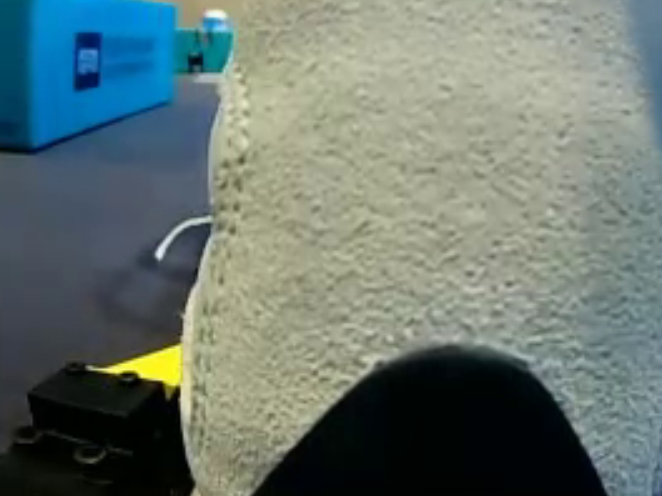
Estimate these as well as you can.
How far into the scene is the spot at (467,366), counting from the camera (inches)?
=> 2.6 in
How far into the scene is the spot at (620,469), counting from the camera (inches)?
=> 2.6 in
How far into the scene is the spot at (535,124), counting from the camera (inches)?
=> 2.6 in
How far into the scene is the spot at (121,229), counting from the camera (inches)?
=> 10.7 in
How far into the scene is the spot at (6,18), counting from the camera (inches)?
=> 14.0 in
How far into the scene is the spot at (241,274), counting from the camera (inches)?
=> 3.0 in
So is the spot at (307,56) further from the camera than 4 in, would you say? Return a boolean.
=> false
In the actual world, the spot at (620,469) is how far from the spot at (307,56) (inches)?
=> 3.0 in
